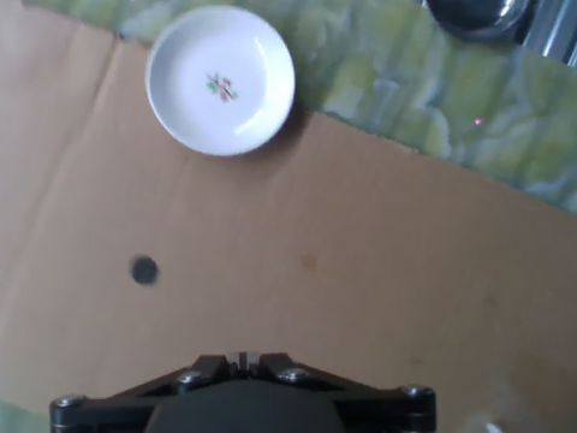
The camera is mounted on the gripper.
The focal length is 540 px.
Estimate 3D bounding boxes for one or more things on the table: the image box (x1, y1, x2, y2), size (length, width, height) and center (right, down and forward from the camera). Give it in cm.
white plate: [147, 6, 295, 156], [9.8, 9.7, 2.1], [-4.7, -9.3, 37.6] cm

